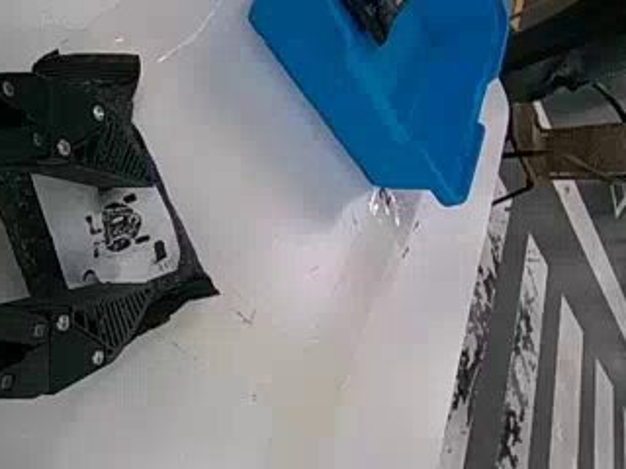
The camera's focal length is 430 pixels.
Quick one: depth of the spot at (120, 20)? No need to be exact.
around 23 cm
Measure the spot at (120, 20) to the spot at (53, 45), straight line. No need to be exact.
around 4 cm
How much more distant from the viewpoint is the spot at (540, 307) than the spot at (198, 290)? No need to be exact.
around 276 cm
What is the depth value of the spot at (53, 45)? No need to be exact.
around 20 cm
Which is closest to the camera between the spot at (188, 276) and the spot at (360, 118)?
the spot at (188, 276)
